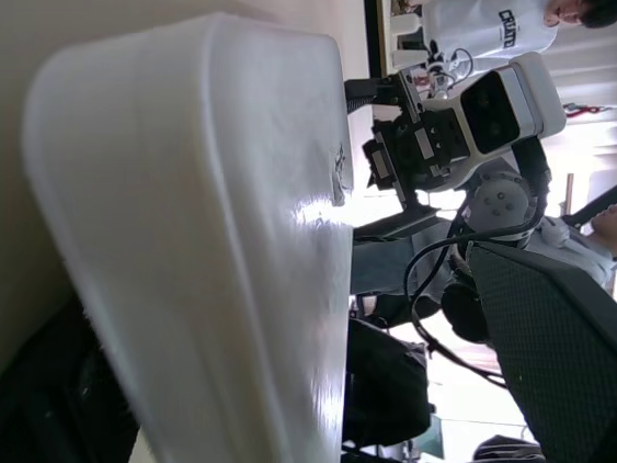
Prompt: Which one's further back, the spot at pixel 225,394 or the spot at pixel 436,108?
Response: spot at pixel 436,108

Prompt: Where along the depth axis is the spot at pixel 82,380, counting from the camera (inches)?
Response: 2.3

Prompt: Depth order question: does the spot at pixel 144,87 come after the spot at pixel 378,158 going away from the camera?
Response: No

